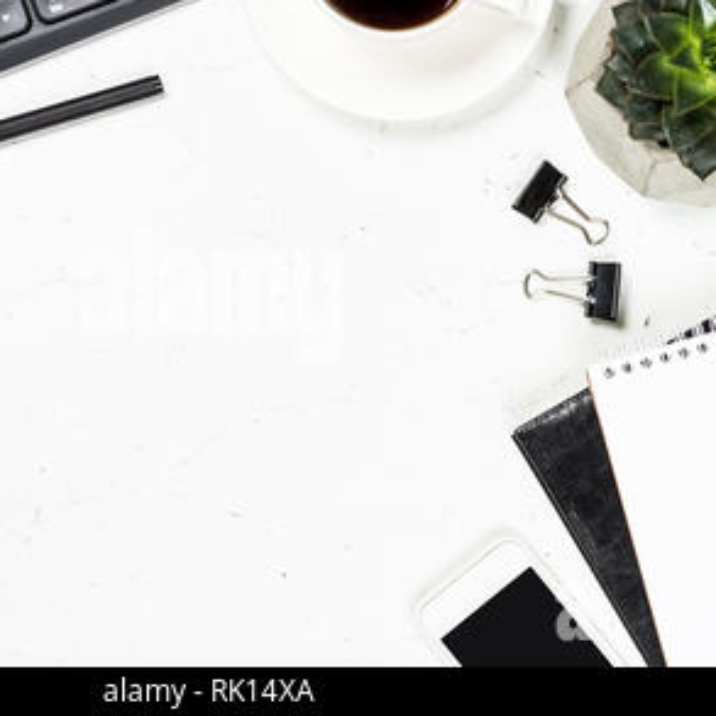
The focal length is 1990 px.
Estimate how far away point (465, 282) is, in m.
0.928
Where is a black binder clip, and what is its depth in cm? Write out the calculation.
Location: (548, 201)
Edges: (529, 184), (607, 238)
Size in pixels = √((607 - 529)² + (238 - 184)²) = 95 px
Actual size ≈ 4.4 cm
Distance = focal length · actual size / size in pixels = 1990 · 4.4 / 95 = 92.2 cm
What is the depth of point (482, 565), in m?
0.936
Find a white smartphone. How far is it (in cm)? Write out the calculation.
Location: (509, 617)
Edges: (428, 597), (619, 658)
Size in pixels = √((619 - 428)² + (658 - 597)²) = 201 px
Actual size ≈ 9.4 cm
Distance = focal length · actual size / size in pixels = 1990 · 9.4 / 201 = 93.1 cm
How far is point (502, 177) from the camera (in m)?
0.924
